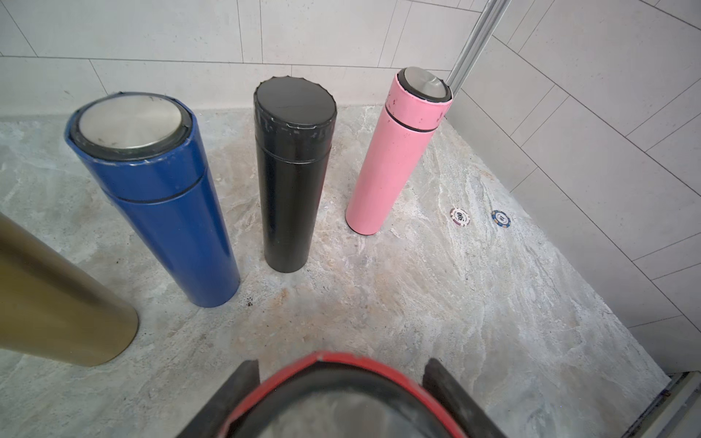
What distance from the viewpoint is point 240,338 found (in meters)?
0.290

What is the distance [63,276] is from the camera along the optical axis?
0.590ft

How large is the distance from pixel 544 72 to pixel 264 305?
26.87 inches

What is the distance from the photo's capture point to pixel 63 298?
0.588 feet

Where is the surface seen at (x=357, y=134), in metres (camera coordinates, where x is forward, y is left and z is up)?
(0.546, -0.038, 0.197)

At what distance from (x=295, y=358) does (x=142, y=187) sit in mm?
232

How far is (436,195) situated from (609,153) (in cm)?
30.9

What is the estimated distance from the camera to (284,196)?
0.723 feet

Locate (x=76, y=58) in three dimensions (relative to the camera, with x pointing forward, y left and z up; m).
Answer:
(0.381, 0.410, 0.251)

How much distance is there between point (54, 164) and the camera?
0.360 m

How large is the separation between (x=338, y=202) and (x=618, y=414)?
49.5 cm

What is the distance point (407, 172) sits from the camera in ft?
1.009

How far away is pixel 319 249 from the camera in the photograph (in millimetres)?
375

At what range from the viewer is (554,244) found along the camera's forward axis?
544mm

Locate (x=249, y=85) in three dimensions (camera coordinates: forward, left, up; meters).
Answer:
(0.504, 0.187, 0.277)

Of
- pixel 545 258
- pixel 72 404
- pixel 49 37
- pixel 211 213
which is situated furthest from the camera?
pixel 545 258

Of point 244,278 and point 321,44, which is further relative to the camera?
point 321,44

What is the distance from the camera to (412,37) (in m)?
0.552

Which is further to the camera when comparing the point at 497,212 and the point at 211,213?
the point at 497,212

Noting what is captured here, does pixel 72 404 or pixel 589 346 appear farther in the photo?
pixel 589 346

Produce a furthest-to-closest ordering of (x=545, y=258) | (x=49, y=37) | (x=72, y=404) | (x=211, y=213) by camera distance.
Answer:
(x=545, y=258)
(x=49, y=37)
(x=72, y=404)
(x=211, y=213)

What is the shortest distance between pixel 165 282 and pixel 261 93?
0.843 feet

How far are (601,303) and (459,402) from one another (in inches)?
22.86
